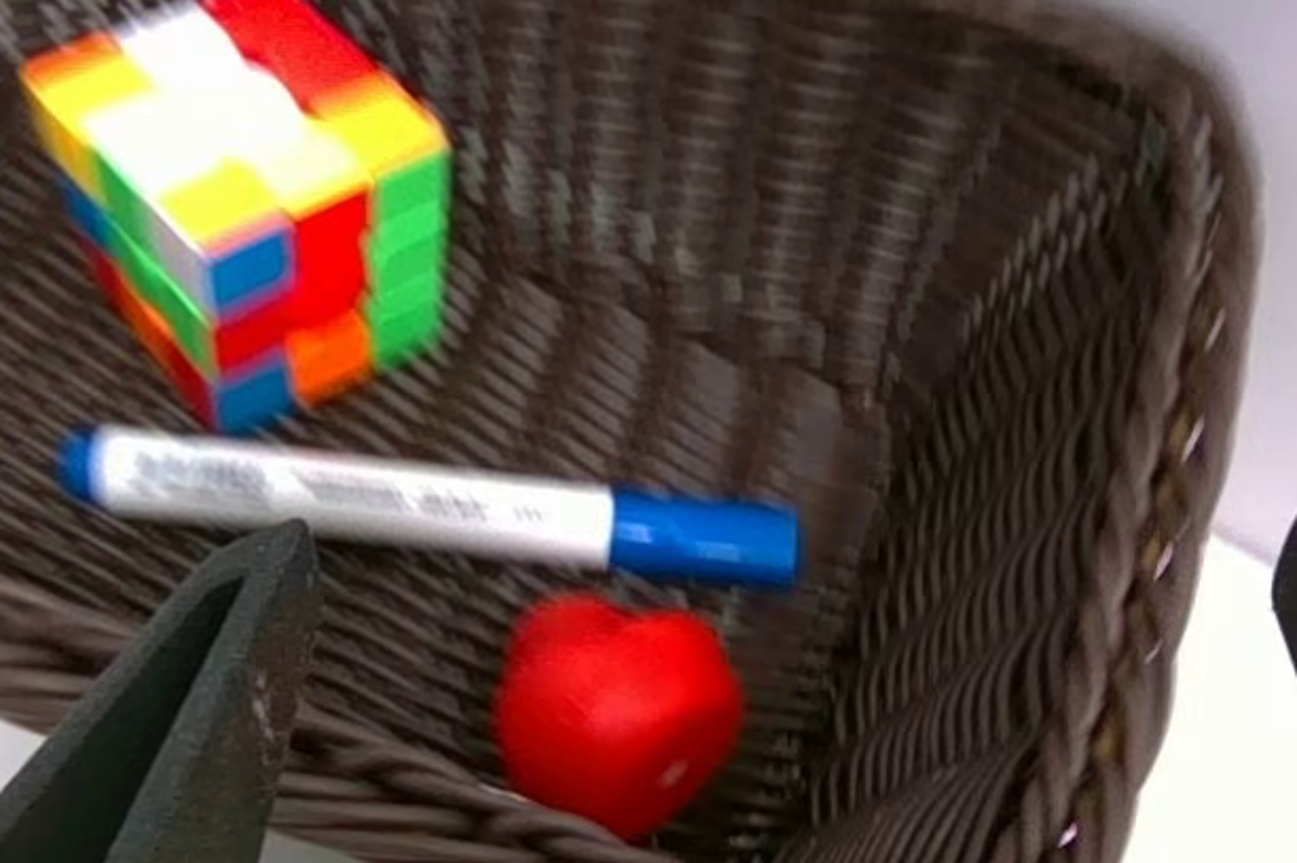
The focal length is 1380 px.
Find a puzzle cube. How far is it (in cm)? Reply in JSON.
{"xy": [244, 144], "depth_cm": 25.1}
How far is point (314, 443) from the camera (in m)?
0.294
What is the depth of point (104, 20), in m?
0.315
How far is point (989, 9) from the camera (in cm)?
24.9
